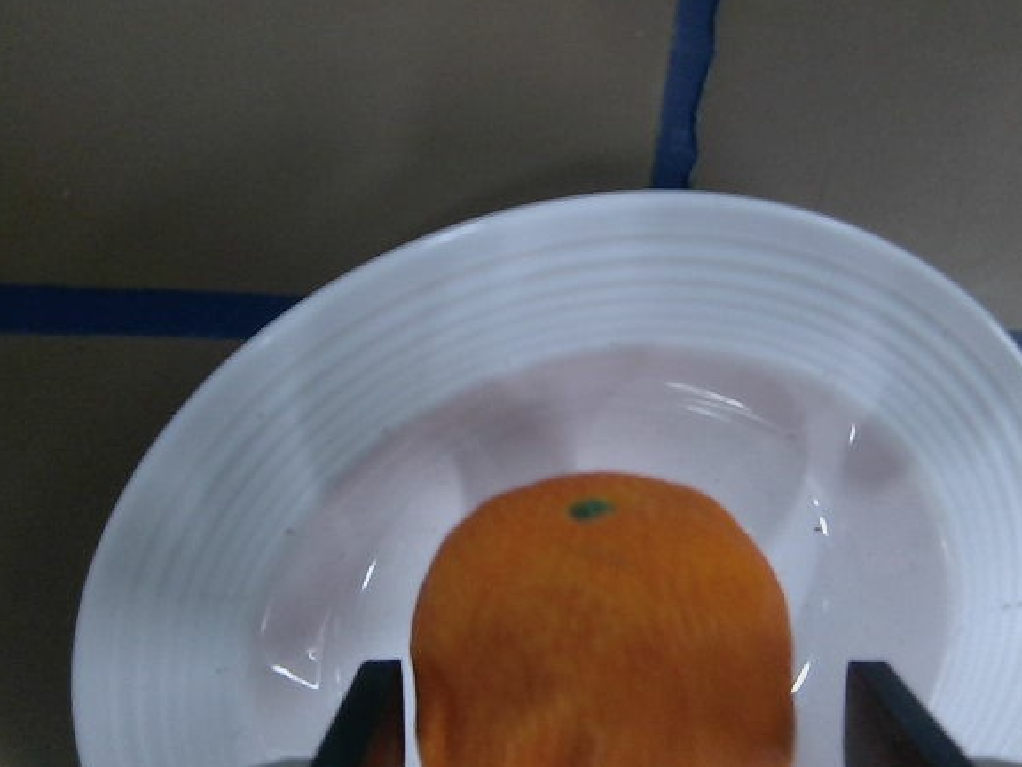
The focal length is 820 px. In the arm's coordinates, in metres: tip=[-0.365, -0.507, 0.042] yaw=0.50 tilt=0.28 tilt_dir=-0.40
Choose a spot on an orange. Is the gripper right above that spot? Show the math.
Orange: at (604, 632)
Where the gripper would land: (618, 692)
Gap right in the picture: about -0.007 m
Gap up in the picture: about 0.028 m
Picture right, in the arm's axes = (cos(yaw), sin(yaw)) = (cos(0.50), sin(0.50)) = (0.878, 0.479)
Picture up, in the arm's axes = (-sin(yaw), cos(yaw)) = (-0.479, 0.878)
Move = gap right * picture right + gap up * picture up = -0.007 * (0.878, 0.479) + 0.028 * (-0.479, 0.878) = (-0.020, 0.021) m
Goal = tip + move = (-0.365, -0.507) + (-0.020, 0.021) = (-0.385, -0.486) m
Length of the move = sqrt((-0.020)^2 + 0.021^2) = 0.029 m
Lined up (within 0.02 m)? 0.029 >= 0.02, so no
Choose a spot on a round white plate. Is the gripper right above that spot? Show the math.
Round white plate: at (749, 350)
Where the gripper would land: (618, 692)
Gap right in the picture: about 0.030 m
Gap up in the picture: about 0.062 m
Picture right, in the arm's axes = (cos(yaw), sin(yaw)) = (cos(0.50), sin(0.50)) = (0.878, 0.479)
Picture up, in the arm's axes = (-sin(yaw), cos(yaw)) = (-0.479, 0.878)
Move = gap right * picture right + gap up * picture up = 0.030 * (0.878, 0.479) + 0.062 * (-0.479, 0.878) = (-0.003, 0.069) m
Goal = tip + move = (-0.365, -0.507) + (-0.003, 0.069) = (-0.368, -0.438) m
Length of the move = sqrt((-0.003)^2 + 0.069^2) = 0.069 m
Lined up (within 0.02 m)? 0.069 >= 0.02, so no
